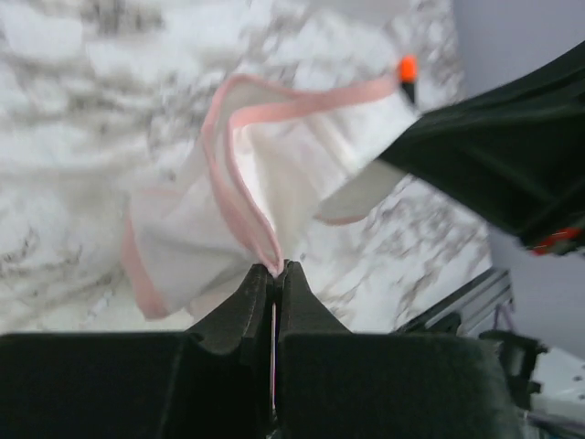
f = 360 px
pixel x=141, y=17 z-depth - 12 inches
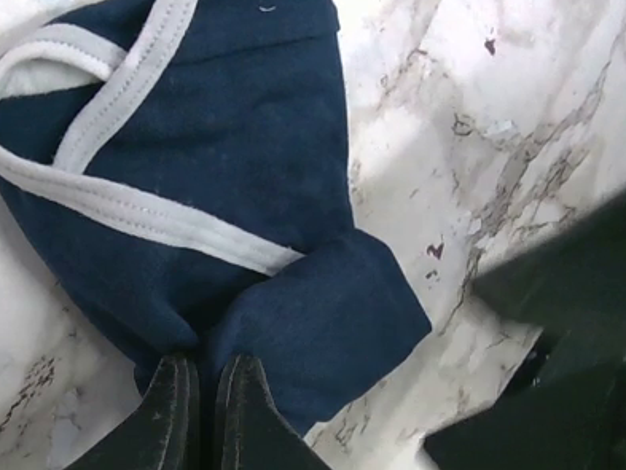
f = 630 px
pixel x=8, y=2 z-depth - 5 inches
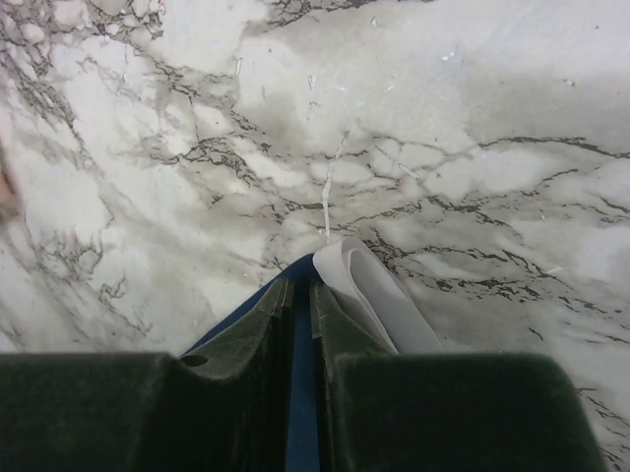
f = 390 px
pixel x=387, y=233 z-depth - 5 inches
